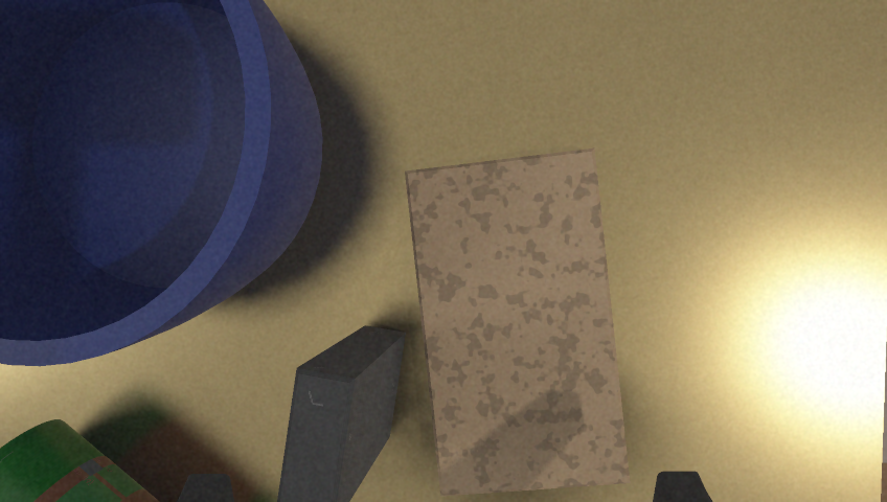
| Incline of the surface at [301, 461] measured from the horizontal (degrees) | 0° |
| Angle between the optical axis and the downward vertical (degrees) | 6° |
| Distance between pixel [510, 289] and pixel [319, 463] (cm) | 6.6 centimetres |
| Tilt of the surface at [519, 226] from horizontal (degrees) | 0° |
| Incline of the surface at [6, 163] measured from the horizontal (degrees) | 80° |
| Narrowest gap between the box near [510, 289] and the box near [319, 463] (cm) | 0.6 centimetres |
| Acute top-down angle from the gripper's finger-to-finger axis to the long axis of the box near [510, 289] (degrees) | 84° |
